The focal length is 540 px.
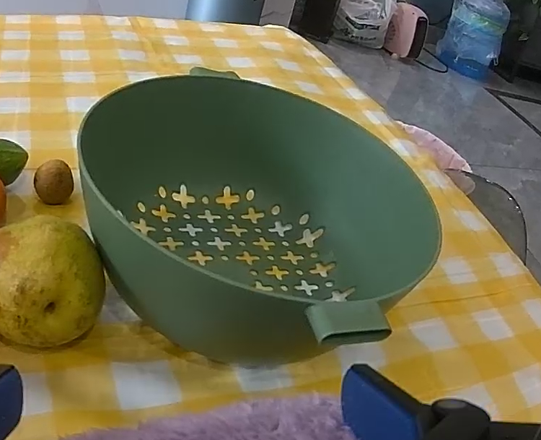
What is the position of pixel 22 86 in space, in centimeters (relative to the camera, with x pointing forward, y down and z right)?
(44.1, -12.3, -21.9)

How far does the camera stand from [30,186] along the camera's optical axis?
34.1 centimetres

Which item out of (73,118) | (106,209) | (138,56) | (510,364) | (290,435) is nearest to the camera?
(290,435)

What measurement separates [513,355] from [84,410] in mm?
280

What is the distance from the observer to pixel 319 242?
1.207 ft

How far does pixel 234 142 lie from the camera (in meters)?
0.37

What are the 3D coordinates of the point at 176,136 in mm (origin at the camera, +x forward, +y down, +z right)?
(346, -55, -60)

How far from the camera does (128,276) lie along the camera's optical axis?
23.0cm

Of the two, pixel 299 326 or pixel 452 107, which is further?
pixel 452 107

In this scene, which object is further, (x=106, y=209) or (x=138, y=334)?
(x=138, y=334)

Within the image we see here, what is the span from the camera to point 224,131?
0.36 meters

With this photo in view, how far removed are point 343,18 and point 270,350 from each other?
2.10 m

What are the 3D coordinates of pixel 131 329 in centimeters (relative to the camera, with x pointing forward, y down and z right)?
(27.3, 5.7, -7.2)

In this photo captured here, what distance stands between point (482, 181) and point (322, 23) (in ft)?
4.84

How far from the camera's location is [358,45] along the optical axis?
2.23 metres

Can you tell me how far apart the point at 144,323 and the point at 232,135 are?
0.15 meters

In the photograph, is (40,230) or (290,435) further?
(40,230)

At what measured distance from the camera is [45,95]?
0.44 m

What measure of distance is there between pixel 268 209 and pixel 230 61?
27.4 centimetres

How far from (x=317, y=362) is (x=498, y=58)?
9.059 feet

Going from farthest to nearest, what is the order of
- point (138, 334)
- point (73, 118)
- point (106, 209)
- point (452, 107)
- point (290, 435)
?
point (452, 107), point (73, 118), point (138, 334), point (106, 209), point (290, 435)

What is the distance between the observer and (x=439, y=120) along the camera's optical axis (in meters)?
1.84

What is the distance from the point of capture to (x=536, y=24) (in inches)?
95.90
